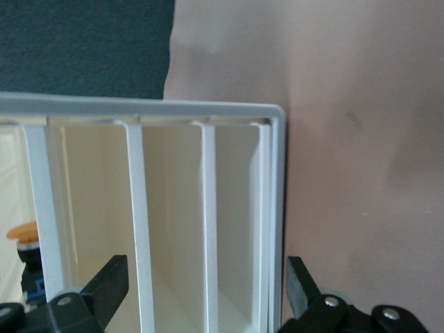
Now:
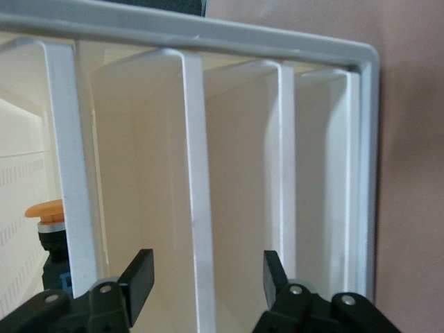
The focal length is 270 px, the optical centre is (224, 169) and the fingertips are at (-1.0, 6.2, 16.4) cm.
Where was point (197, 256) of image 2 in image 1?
[138, 266]
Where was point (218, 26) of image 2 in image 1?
[153, 105]
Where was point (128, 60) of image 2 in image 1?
[89, 123]
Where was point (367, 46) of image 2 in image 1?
[274, 106]
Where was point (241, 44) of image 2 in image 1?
[171, 114]
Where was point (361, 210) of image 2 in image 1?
[271, 226]
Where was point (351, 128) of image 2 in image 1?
[263, 165]
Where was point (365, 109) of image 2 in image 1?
[274, 151]
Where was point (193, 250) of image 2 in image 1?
[136, 262]
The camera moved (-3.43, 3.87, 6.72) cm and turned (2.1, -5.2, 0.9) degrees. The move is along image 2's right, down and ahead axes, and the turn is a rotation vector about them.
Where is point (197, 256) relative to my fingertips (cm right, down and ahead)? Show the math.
In image 1: (138, 266)
Lens distortion: small
Corrected for the turn = (138, 266) rotated by (-2.1, 5.2, -0.9) degrees = (165, 276)
Parallax in x = 165 - 197 = -32 px
Pixels from centre = 165 - 224 = -59 px
Depth = (focal length × move right - pixels from centre × move ahead) / parallax = (270 × (-3.43) - (-59) × 6.72) / (-32) = (-926.1 - (-396.48)) / (-32) = -529.62 / (-32) = 16.6 cm
Right of the camera = (x - centre x) × depth / focal length = (197 - 224) × 16.6 / 270 = -1.7 cm
Down from the camera = (y - centre y) × depth / focal length = (256 - 169) × 16.6 / 270 = 5.3 cm
From the fingertips = (right, down, depth) - fingertips = (-1.7, 5.3, 16.6) - (-1.0, 6.2, 16.4) = (-0.7, -0.9, 0.2) cm
Would the fingertips close on that exact spot? yes
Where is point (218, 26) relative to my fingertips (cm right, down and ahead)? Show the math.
In image 1: (153, 105)
Lens distortion: small
Corrected for the turn = (153, 105) rotated by (-2.1, 5.2, -0.9) degrees = (178, 117)
Parallax in y = 117 - 26 = 91 px
Pixels from centre = 117 - 169 = -52 px
Depth = (focal length × move down - pixels from centre × move ahead) / parallax = (270 × 3.87 - (-52) × 6.72) / 91 = (1044.9 - (-349.44)) / 91 = 1394.34 / 91 = 15.3 cm
Right of the camera = (x - centre x) × depth / focal length = (218 - 224) × 15.3 / 270 = -0.3 cm
Down from the camera = (y - centre y) × depth / focal length = (26 - 169) × 15.3 / 270 = -8.1 cm
From the fingertips = (right, down, depth) - fingertips = (-0.3, -8.1, 15.3) - (-1.0, 6.2, 16.4) = (0.7, -14.3, -1.1) cm
Would the fingertips close on that exact spot? no
